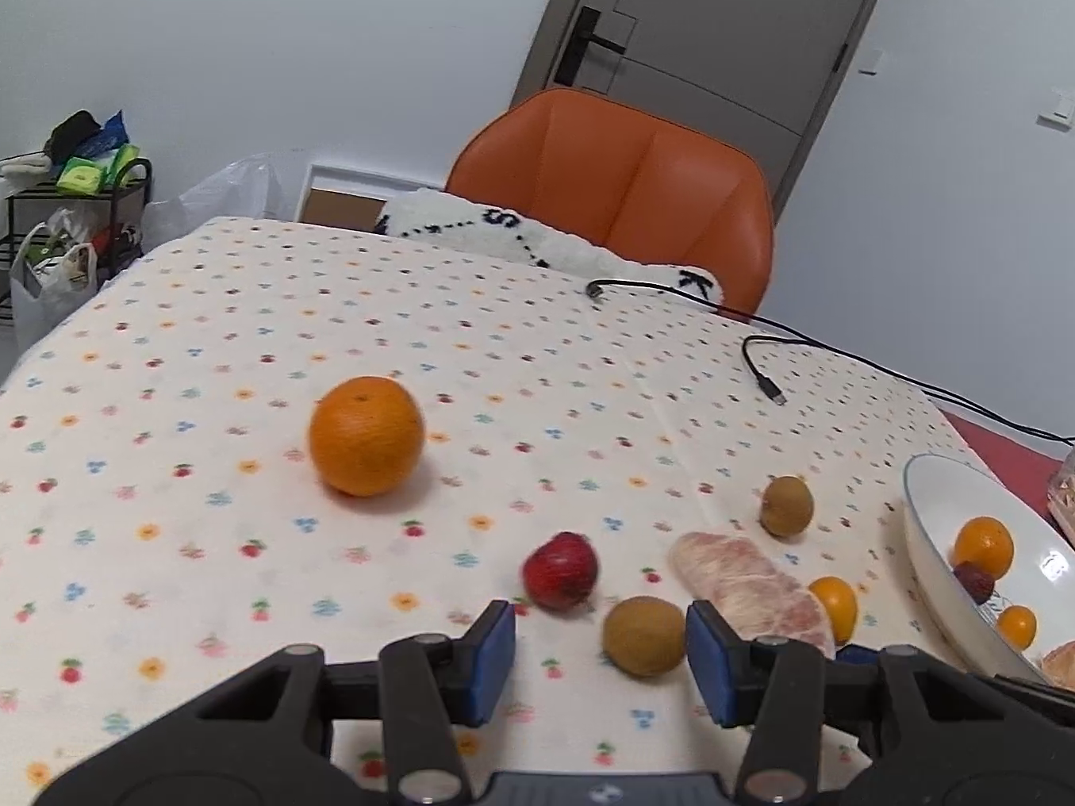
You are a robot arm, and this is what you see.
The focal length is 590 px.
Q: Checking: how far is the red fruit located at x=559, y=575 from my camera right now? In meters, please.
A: Around 0.180 meters.
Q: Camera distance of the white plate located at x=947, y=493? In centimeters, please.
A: 32.8 centimeters from the camera.
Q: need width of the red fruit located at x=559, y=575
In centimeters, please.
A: I'd put it at 2.5 centimeters.
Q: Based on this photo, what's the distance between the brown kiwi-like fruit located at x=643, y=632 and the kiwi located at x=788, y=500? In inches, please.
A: 4.7 inches
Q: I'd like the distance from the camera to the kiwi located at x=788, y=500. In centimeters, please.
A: It's 26.0 centimeters away.
